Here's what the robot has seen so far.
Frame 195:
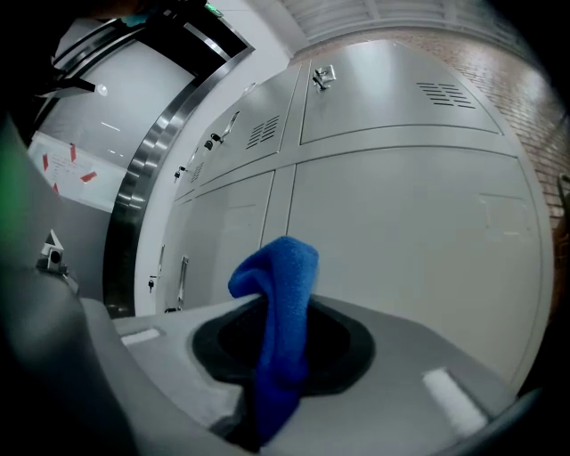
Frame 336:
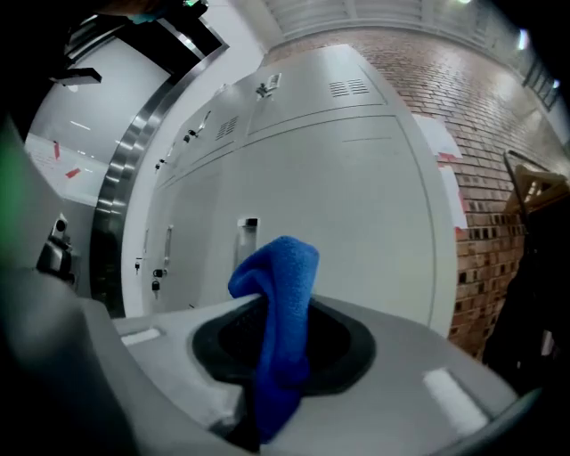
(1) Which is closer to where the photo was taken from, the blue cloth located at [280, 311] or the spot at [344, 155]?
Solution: blue cloth located at [280, 311]
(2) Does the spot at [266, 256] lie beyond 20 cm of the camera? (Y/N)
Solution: N
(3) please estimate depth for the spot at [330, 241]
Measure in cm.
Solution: 14.7
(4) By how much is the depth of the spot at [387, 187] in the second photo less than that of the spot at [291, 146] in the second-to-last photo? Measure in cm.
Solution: 4.2
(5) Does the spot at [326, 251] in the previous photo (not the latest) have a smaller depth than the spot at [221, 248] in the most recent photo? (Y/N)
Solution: Y
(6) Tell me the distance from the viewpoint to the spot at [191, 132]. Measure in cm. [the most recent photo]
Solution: 34.3
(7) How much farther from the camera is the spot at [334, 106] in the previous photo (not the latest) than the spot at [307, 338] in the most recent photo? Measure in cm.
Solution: 6.8
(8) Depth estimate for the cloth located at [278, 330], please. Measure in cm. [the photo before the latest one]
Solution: 8.1
